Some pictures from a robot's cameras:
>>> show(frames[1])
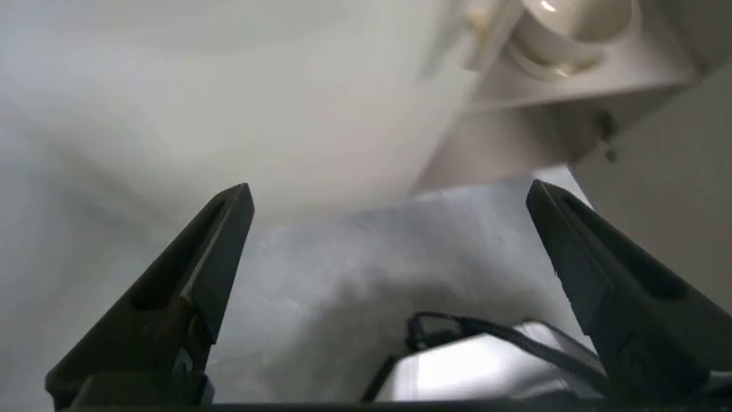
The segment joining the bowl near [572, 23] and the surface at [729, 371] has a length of 586 mm.
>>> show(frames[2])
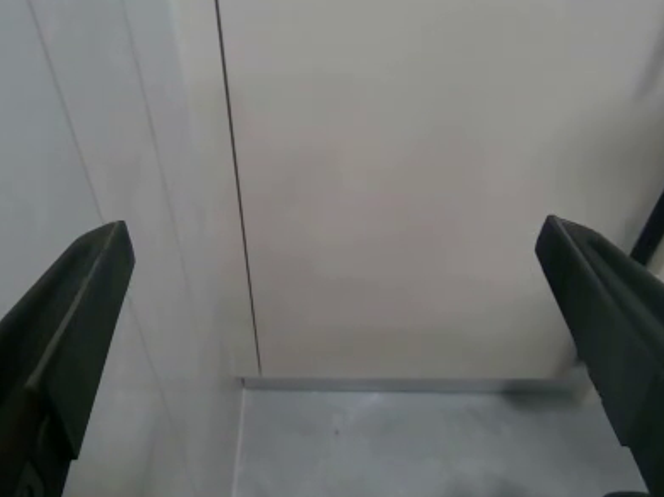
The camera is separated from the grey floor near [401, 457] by 724 mm.
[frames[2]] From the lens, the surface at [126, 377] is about 305 mm away.
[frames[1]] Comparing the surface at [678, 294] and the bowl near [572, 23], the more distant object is the bowl near [572, 23].
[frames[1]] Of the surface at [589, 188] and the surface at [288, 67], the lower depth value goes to the surface at [288, 67].
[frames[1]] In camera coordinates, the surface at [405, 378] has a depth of 510 mm.
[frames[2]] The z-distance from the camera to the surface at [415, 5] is 413 mm.
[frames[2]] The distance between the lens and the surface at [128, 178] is 311 mm.
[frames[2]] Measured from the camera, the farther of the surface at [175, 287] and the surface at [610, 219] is the surface at [610, 219].
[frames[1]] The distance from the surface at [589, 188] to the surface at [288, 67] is 693 mm.
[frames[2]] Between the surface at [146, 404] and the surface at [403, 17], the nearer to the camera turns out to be the surface at [146, 404].
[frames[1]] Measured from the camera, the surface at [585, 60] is 482 mm away.
